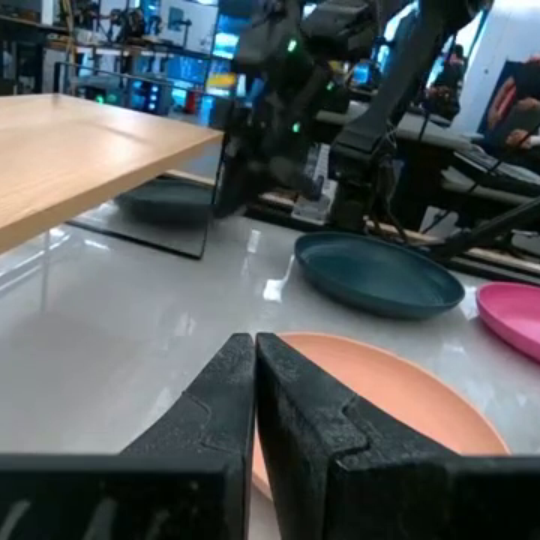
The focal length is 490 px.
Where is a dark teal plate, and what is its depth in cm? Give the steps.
Pixel: (369, 272)
Edges: (296, 251), (459, 302)
Apparent span = √((459 - 296)² + (302 - 251)²) = 171 px
Actual span ≈ 18.8 cm
Depth = focal length · actual span / apparent span = 490 · 18.8 / 171 = 53.9 cm
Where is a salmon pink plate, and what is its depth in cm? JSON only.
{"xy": [389, 381], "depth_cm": 39.0}
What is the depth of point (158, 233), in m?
0.61
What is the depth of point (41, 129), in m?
0.36
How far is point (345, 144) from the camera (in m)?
0.67
